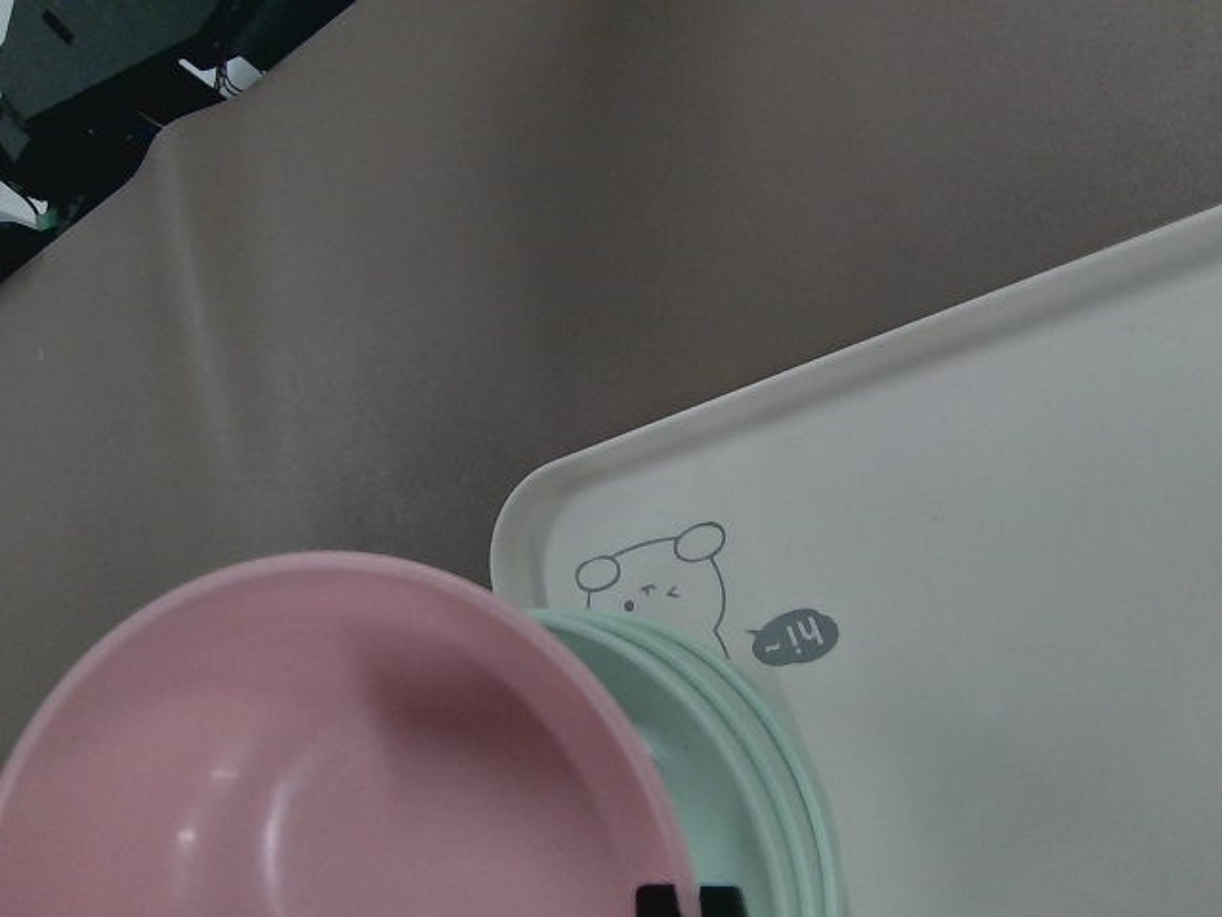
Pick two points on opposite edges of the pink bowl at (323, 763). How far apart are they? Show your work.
Actual size ≈ 12.1 cm
Edges: (23, 734), (636, 734)
Size in pixels = 636 − 23 = 613 px
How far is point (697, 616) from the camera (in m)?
0.293
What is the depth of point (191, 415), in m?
0.460
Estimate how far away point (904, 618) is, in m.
0.260
